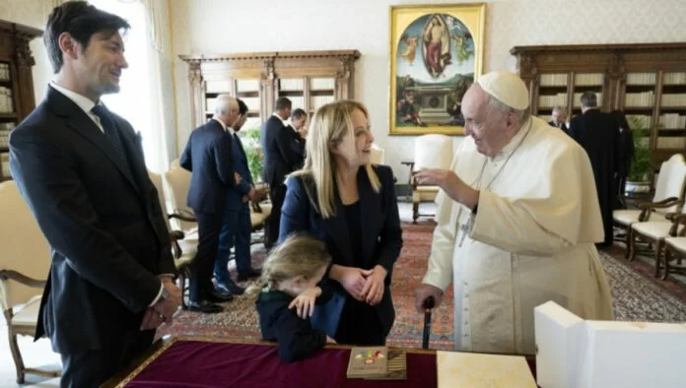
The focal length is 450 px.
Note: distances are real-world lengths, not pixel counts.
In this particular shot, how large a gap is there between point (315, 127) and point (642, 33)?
882 centimetres

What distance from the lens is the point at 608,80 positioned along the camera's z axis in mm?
8016

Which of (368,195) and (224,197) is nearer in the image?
(368,195)

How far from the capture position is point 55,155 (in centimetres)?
128

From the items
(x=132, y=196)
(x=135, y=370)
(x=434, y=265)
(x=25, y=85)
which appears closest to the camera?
(x=135, y=370)

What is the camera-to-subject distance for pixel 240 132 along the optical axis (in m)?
8.84

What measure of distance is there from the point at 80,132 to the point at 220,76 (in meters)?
7.89

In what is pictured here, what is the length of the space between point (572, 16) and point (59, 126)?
906cm

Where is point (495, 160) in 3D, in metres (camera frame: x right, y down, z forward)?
(0.57, -0.13, 1.69)

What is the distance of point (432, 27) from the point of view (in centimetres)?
848

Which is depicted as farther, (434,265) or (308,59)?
(308,59)

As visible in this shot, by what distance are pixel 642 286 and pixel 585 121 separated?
2250 mm

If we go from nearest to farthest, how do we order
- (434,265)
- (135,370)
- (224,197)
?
(135,370) → (434,265) → (224,197)

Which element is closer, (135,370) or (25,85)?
(135,370)

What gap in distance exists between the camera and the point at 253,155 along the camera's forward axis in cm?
762

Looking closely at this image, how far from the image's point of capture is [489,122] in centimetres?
153

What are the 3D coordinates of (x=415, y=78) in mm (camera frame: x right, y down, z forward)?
(1409, -2253, 8734)

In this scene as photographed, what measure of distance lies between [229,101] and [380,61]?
17.7ft

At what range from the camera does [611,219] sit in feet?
18.3

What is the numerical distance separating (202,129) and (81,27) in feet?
8.17

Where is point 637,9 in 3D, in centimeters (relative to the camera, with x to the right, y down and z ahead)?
(527, -331, 805)

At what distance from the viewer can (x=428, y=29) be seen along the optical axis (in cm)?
849

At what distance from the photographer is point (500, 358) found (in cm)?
123
